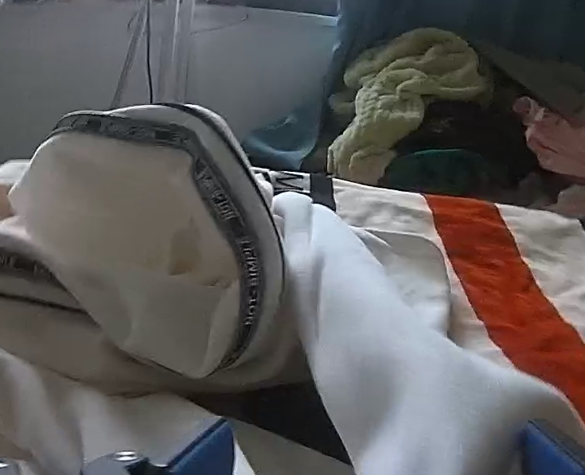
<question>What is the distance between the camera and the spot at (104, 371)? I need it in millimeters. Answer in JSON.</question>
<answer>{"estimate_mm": 289}</answer>
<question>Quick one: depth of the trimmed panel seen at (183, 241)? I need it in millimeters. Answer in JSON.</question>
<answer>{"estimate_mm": 301}</answer>
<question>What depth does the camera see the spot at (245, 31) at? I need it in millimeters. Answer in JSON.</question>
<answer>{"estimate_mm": 1720}</answer>
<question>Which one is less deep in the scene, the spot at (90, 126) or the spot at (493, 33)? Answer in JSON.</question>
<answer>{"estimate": "spot at (90, 126)"}</answer>
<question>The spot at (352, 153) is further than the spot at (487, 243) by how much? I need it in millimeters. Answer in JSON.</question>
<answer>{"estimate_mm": 759}</answer>
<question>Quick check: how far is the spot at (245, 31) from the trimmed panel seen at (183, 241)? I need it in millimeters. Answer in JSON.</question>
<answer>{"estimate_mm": 1551}</answer>
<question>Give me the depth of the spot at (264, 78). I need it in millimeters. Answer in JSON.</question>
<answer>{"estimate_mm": 1757}</answer>
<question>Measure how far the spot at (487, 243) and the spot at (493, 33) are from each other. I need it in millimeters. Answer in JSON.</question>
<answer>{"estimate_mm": 1288}</answer>
